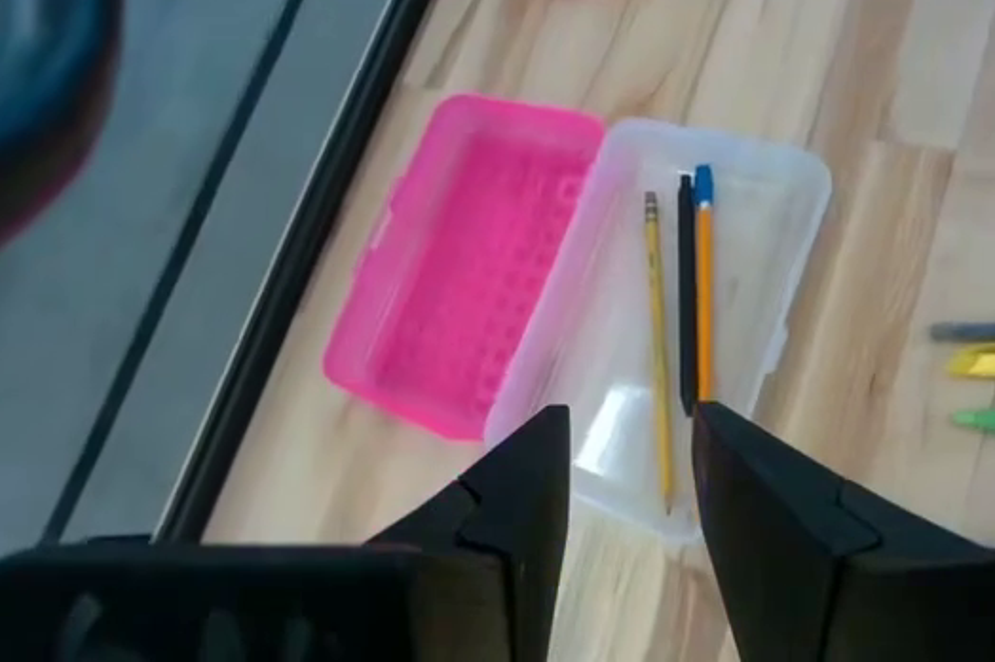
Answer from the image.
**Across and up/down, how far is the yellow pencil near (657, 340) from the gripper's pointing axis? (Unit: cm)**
Right by 3.5 cm / down by 7.4 cm

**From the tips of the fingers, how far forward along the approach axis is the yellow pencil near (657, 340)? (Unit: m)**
About 0.235 m

